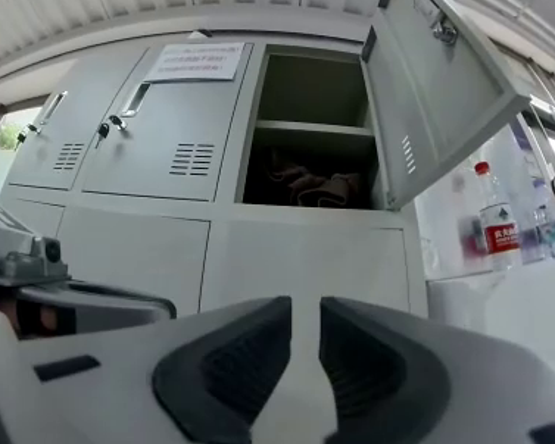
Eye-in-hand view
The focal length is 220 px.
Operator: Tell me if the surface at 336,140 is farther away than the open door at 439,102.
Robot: Yep.
